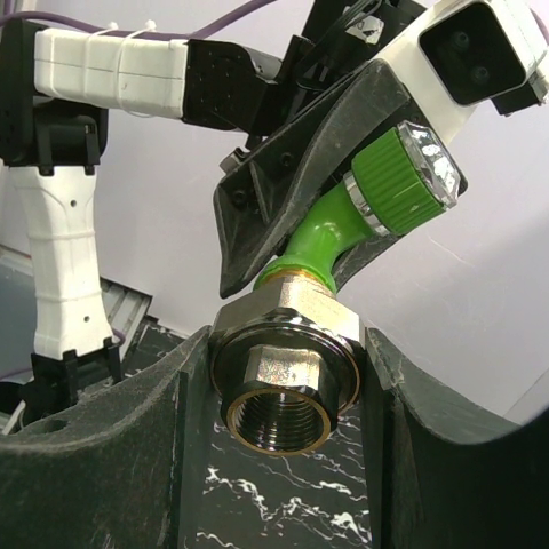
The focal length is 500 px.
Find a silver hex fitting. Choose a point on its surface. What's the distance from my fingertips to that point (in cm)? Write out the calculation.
Where the fingertips would meet: pixel (288, 338), depth ~ 14.9 cm
Silver hex fitting: pixel (287, 336), depth ~ 11.9 cm
Ahead = object depth - fingertip depth = 11.9 - 14.9 = -3.0 cm
Right of the fingertips ~ 0.1 cm
Down from the fingertips ~ -0.4 cm
Straight-line distance = sqrt(ahead**2 + right**2 + down**2) = sqrt((-3.0)**2 + 0.1**2 + (-0.4)**2) = 3.0 cm
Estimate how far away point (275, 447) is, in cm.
12.4
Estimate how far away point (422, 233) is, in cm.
81.4
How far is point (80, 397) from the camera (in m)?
0.51
